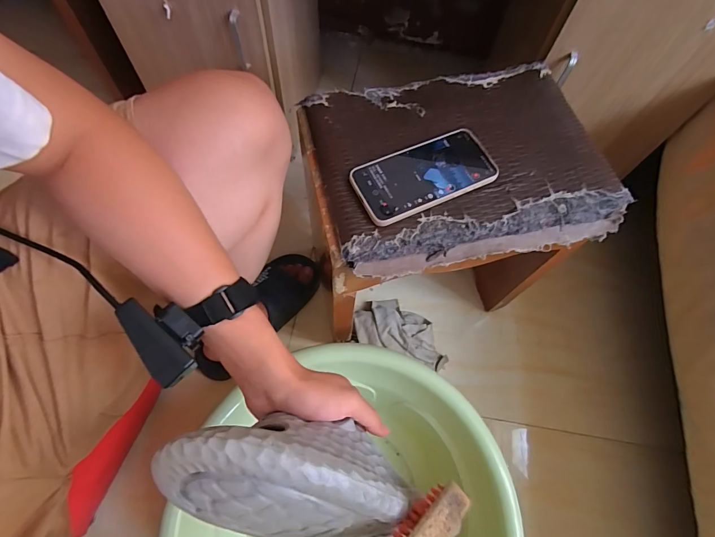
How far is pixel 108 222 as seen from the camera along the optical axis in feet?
0.894

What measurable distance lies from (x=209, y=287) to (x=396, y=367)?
36.5 cm

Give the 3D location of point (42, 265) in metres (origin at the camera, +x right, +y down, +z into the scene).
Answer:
(-0.277, -0.002, 0.325)

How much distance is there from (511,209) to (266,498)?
0.373 meters

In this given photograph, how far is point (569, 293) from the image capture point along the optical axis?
860mm

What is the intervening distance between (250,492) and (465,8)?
134.4cm

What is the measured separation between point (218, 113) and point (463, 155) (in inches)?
11.06

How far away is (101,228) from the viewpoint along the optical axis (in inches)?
10.83

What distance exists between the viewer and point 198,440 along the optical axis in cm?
23.9

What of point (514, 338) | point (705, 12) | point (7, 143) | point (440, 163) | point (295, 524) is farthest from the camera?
point (514, 338)

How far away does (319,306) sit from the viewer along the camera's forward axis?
0.838 meters

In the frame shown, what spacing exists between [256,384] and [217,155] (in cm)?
20.5

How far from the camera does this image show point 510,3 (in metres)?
1.077

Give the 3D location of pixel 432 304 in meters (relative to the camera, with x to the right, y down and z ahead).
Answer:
(0.167, 0.081, 0.828)

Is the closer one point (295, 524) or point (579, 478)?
point (295, 524)

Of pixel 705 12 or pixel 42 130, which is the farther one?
pixel 705 12

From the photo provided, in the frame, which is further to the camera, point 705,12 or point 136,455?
point 136,455

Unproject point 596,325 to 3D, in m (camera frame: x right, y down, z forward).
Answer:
(0.539, 0.128, 0.835)

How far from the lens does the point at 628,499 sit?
2.208ft

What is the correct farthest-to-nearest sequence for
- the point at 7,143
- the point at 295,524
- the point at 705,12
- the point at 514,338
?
the point at 514,338, the point at 705,12, the point at 295,524, the point at 7,143

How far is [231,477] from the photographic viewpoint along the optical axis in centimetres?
24.3

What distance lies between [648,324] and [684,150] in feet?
1.260

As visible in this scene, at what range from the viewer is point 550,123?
49.5 centimetres
